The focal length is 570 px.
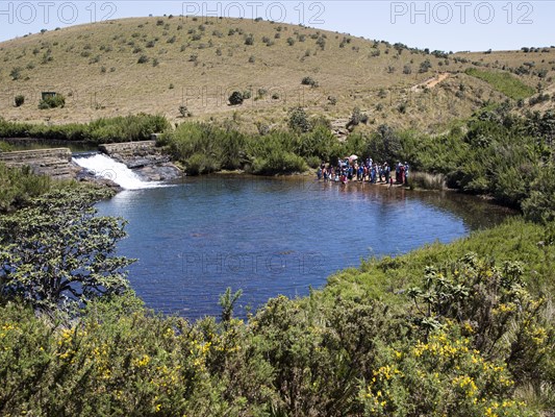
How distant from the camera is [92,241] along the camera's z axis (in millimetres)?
13962

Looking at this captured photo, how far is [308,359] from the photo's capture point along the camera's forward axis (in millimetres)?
7332

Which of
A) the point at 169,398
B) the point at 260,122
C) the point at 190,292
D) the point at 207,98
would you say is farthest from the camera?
the point at 207,98

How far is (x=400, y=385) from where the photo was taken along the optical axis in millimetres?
6262

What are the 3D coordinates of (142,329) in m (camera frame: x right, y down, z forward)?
(-1.86, 1.66, 7.82)

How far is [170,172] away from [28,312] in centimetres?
3228

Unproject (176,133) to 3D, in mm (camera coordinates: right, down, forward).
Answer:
(-7993, -5896, 45130)

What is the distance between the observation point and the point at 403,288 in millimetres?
14447

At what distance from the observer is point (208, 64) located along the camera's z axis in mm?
76115

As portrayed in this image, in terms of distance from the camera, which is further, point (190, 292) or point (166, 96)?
point (166, 96)

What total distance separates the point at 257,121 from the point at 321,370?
154 ft

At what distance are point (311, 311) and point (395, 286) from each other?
547 cm

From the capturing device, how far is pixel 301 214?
28.5m

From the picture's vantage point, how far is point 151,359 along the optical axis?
6.36 metres

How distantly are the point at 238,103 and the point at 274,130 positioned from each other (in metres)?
12.1

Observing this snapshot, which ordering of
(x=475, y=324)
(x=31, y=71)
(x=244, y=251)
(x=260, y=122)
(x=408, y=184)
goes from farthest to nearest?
(x=31, y=71) → (x=260, y=122) → (x=408, y=184) → (x=244, y=251) → (x=475, y=324)

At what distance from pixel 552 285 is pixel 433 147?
1094 inches

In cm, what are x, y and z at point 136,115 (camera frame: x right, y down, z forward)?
(-1385, -919, 5623)

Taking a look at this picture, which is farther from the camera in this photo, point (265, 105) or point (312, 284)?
point (265, 105)

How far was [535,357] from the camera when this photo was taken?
8330 mm

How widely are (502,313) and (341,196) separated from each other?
25451 mm

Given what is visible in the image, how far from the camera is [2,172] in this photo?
103ft

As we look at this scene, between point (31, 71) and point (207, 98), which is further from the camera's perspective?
point (31, 71)
